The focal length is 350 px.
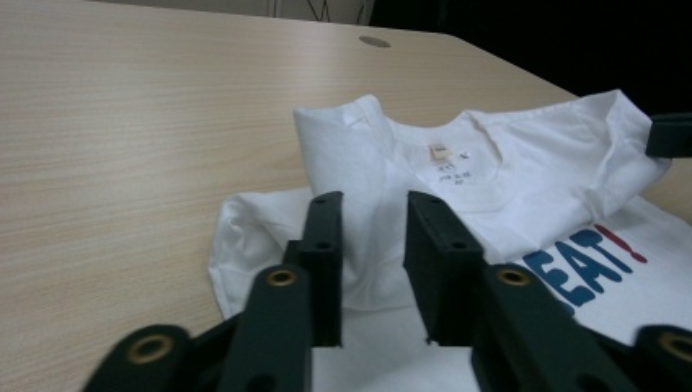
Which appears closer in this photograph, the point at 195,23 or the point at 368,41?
the point at 195,23

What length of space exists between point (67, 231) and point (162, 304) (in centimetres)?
5.9

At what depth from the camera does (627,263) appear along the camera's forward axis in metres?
0.222

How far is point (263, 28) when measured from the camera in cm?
46.6

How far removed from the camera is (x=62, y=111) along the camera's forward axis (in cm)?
21.9

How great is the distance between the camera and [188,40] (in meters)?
0.369

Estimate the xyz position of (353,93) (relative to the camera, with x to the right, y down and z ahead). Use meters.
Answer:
(0.009, -0.100, 0.349)

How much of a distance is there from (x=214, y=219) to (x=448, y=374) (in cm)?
12.9

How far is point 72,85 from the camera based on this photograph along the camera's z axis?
0.806 ft

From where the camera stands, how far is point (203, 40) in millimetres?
379

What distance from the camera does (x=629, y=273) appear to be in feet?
0.703

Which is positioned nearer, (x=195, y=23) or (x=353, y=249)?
(x=353, y=249)

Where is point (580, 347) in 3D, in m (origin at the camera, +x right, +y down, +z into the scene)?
(0.034, 0.022, 0.050)

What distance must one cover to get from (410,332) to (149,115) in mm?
215

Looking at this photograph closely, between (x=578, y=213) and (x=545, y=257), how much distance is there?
4.1 cm

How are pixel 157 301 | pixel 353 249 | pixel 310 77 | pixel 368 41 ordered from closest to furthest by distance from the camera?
pixel 353 249 < pixel 157 301 < pixel 310 77 < pixel 368 41

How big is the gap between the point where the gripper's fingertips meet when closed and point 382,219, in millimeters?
23

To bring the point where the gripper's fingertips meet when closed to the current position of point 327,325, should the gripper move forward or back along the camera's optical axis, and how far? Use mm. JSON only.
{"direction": "back", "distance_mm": 34}

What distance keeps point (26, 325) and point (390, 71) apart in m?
0.412

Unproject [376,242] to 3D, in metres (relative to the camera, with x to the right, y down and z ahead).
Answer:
(0.012, 0.018, 0.132)

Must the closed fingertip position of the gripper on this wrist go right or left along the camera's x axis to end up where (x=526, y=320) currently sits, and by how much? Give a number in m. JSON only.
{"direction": "right", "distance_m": 0.018}

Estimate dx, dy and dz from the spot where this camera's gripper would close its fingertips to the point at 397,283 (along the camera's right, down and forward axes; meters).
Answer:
(0.011, 0.030, 0.035)

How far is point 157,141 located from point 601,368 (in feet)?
0.770

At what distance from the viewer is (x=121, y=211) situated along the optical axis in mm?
169

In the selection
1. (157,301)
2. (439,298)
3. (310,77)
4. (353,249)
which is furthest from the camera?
(310,77)

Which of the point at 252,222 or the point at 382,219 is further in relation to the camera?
the point at 252,222

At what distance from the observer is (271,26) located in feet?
1.579
